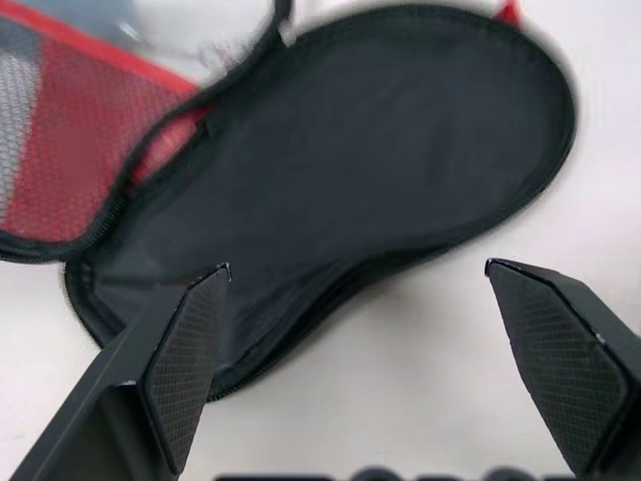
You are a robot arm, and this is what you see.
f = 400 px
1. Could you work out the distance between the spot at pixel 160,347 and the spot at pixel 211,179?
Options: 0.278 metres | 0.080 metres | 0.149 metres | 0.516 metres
0.149 metres
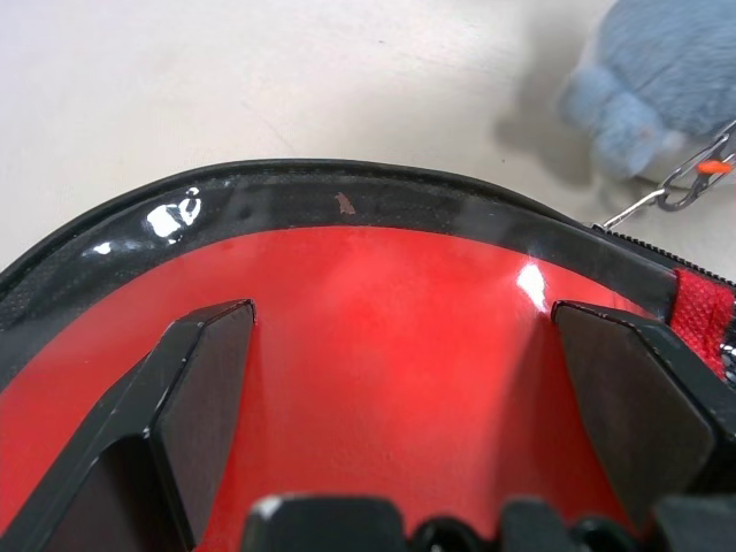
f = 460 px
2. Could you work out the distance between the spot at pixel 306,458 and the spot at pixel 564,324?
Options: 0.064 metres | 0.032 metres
0.064 metres
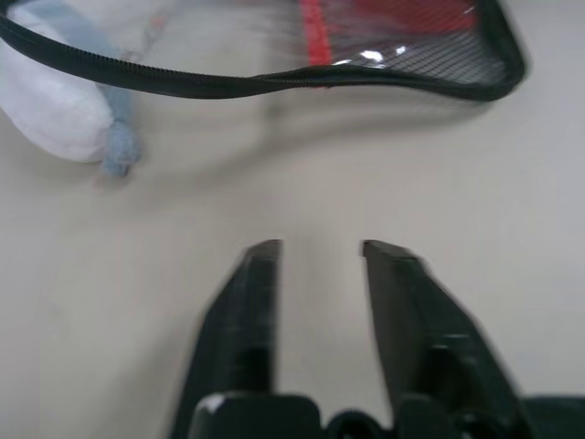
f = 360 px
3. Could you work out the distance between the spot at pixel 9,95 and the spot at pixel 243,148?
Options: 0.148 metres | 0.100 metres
0.100 metres
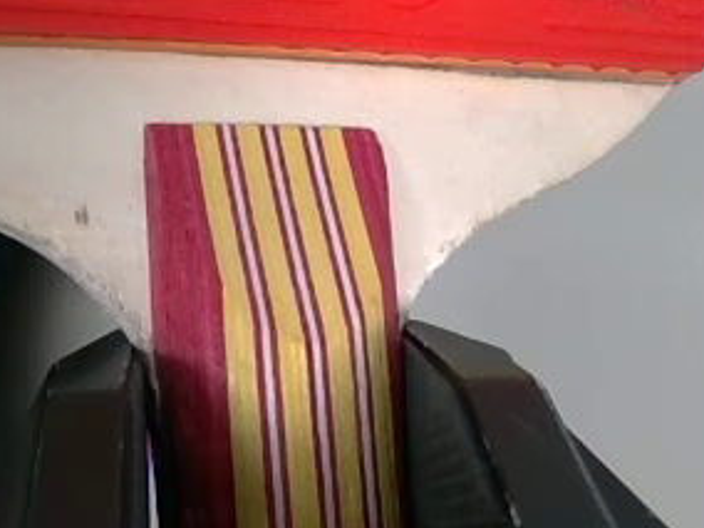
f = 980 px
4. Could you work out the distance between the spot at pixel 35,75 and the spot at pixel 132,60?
0.010 metres
